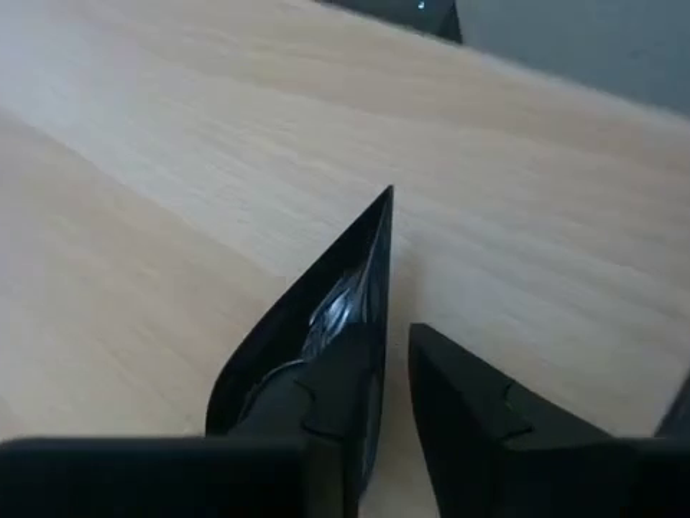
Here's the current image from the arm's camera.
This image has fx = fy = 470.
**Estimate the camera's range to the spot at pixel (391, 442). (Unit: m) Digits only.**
0.123

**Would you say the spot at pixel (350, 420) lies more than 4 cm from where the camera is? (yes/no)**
Yes

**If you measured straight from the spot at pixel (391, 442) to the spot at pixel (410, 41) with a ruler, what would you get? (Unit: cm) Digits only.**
12.0

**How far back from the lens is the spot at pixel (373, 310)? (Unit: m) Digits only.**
0.111

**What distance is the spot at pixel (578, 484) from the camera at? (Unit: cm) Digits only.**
4.3

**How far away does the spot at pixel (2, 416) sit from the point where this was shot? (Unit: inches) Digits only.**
6.9

